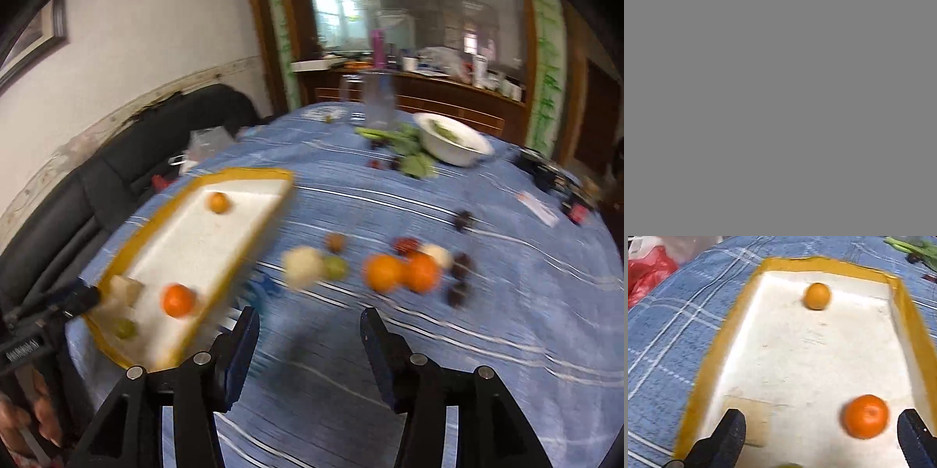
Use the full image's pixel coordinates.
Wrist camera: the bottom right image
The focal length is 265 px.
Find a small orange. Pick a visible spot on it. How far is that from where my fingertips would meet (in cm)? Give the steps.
Where the fingertips would meet: at (821, 412), depth ~ 13.1 cm
Small orange: at (816, 295), depth ~ 30.3 cm
Ahead = object depth - fingertip depth = 30.3 - 13.1 = 17.2 cm
Right of the fingertips ~ -0.5 cm
Down from the fingertips ~ -8.9 cm
Straight-line distance = sqrt(ahead**2 + right**2 + down**2) = sqrt(17.2**2 + (-0.5)**2 + (-8.9)**2) = 19.4 cm
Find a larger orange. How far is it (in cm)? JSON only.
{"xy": [865, 416], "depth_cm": 19.3}
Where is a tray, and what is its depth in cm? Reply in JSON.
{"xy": [922, 354], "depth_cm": 25.2}
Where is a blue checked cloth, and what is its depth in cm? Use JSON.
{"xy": [660, 328], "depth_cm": 23.0}
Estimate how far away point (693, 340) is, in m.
0.236
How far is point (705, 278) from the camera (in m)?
0.311
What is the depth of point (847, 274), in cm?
34.6
